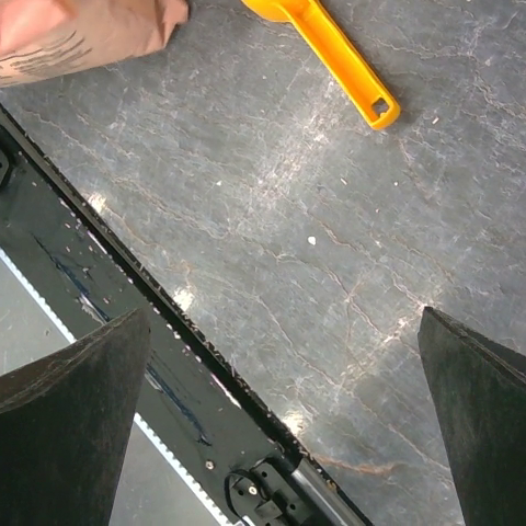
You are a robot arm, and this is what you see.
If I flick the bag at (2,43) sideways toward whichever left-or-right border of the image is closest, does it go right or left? left
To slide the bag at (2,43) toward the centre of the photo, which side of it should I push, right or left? left
